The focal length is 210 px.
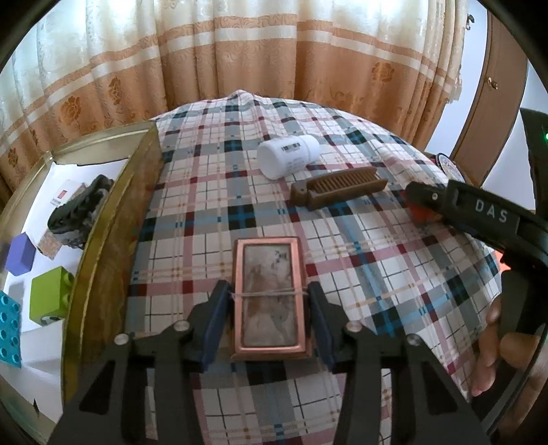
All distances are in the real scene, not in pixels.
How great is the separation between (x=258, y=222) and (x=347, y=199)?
0.082 m

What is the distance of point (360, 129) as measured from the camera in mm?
251

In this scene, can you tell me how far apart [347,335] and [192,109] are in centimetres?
34.7

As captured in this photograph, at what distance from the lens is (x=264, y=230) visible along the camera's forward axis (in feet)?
0.508

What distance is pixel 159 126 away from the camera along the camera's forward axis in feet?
0.807

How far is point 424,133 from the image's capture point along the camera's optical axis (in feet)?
1.776

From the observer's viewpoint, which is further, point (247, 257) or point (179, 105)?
point (179, 105)

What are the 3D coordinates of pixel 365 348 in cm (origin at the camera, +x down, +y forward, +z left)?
(4.1, 6.2, -3.5)

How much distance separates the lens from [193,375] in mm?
93

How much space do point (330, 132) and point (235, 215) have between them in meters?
0.183

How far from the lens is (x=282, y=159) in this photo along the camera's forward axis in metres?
0.160

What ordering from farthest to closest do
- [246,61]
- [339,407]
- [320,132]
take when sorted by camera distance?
[246,61]
[320,132]
[339,407]

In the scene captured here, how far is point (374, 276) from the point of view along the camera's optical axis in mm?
132

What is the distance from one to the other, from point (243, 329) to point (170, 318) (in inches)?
2.03

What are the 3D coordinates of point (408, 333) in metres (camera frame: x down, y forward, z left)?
(0.066, 0.105, -0.093)

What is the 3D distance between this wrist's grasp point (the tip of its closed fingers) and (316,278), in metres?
0.033

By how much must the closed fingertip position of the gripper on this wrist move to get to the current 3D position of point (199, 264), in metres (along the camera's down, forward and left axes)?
(-0.014, 0.006, 0.046)

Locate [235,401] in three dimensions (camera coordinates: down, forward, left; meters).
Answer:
(0.091, 0.086, 0.018)

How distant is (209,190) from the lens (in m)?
0.179

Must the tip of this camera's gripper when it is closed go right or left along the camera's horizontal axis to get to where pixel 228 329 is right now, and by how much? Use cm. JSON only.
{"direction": "left", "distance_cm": 2.3}

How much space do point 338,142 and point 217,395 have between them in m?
0.277

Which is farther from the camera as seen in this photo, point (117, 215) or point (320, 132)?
point (320, 132)

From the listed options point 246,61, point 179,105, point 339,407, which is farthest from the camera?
point 179,105

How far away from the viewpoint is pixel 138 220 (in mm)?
144

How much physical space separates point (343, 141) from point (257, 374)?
26.2 cm

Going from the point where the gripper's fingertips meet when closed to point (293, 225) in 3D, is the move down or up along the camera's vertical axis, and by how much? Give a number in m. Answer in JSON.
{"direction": "up", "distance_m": 0.042}

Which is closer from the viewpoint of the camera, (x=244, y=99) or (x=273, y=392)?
(x=273, y=392)
